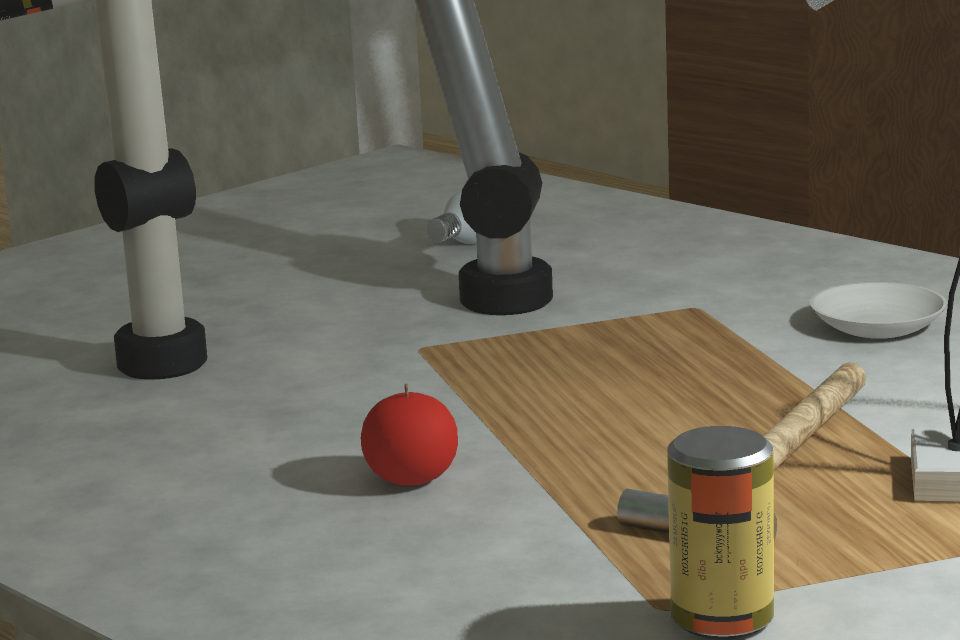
Q: Camera-wise, the can seen at (721, 531) or the bowl seen at (878, 308), which is closer?
A: It's the can.
Q: Camera-wise, the surface at (704, 90) or the surface at (927, 324), which is closer?
A: It's the surface at (927, 324).
Q: Camera-wise, the surface at (133, 503) or the surface at (846, 248), which is closer?
A: It's the surface at (133, 503).
Q: Camera-wise, the surface at (339, 89) or the surface at (727, 559), which is closer?
A: It's the surface at (727, 559).
Q: Tell me how far into the scene the surface at (109, 414) sits, measured from the camera. Give it in cm.
A: About 181 cm.
Q: How long would a straight line from the bowl seen at (878, 308) to the can seen at (721, 531) be? Give it in cm.
A: Looks like 67 cm.
